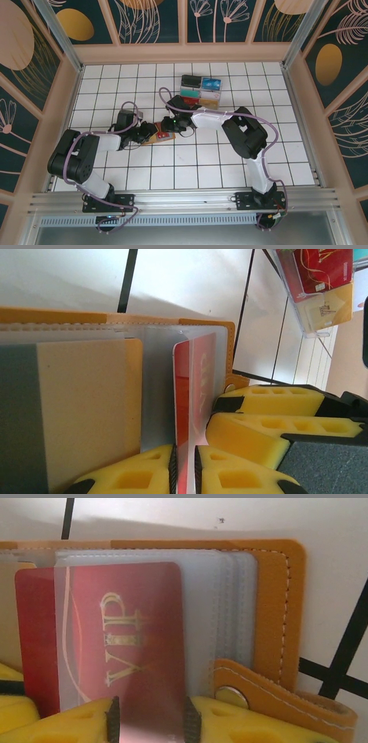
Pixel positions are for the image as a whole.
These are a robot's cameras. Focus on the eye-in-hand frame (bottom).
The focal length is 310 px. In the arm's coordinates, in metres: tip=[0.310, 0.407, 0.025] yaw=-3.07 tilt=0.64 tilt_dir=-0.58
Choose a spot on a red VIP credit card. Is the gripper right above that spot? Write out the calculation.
Red VIP credit card: pixel (36, 642)
Spot straight below the gripper: (155, 711)
Offset right in the picture ≈ -0.042 m
Offset up in the picture ≈ 0.019 m
Picture right, in the arm's axes = (cos(yaw), sin(yaw)) = (cos(-3.07), sin(-3.07)) = (-0.997, -0.072)
Picture up, in the arm's axes = (-sin(yaw), cos(yaw)) = (0.072, -0.997)
Move = offset right × picture right + offset up × picture up = -0.042 × (-0.997, -0.072) + 0.019 × (0.072, -0.997) = (0.043, -0.016) m
New position = tip + move = (0.310, 0.407) + (0.043, -0.016) = (0.353, 0.391) m
Distance to move = √(0.043² + (-0.016)²) = 0.046 m
Lined up (within 0.02 m)? 0.046 ≥ 0.02, so no
